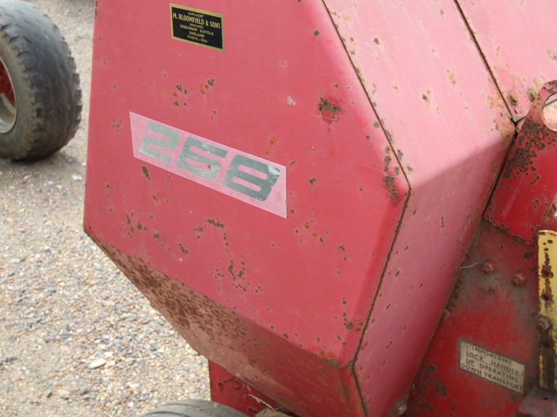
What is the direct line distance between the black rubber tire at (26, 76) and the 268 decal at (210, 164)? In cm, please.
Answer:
216.8 centimetres
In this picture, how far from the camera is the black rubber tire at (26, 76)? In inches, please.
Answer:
147.9 inches
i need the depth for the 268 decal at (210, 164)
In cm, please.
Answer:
174.8 centimetres
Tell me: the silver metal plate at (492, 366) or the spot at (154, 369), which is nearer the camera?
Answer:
the silver metal plate at (492, 366)
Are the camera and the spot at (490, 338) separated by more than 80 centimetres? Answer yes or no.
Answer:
yes
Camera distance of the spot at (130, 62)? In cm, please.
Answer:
183.3 centimetres
